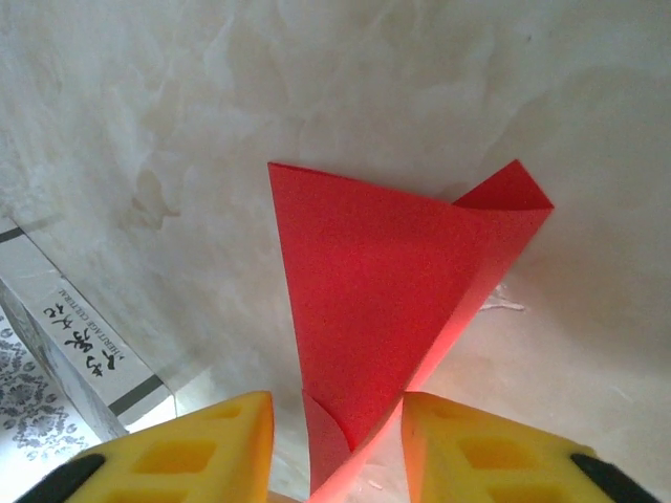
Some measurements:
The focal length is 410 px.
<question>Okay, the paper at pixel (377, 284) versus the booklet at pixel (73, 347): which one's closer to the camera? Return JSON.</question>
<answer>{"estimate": "paper"}</answer>
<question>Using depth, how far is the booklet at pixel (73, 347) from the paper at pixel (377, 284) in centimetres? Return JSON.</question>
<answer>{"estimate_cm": 32.2}</answer>
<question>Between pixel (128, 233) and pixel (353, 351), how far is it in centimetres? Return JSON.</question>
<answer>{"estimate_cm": 16.5}</answer>
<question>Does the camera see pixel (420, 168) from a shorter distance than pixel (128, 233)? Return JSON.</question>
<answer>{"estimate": true}</answer>
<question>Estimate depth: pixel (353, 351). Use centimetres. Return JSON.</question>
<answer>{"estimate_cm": 13.6}</answer>
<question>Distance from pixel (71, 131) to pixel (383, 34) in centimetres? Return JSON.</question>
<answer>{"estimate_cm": 20.2}</answer>
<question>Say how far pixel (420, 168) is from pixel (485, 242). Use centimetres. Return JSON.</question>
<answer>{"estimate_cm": 2.4}</answer>
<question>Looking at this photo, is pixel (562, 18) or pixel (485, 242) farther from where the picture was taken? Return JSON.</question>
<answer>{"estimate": "pixel (485, 242)"}</answer>
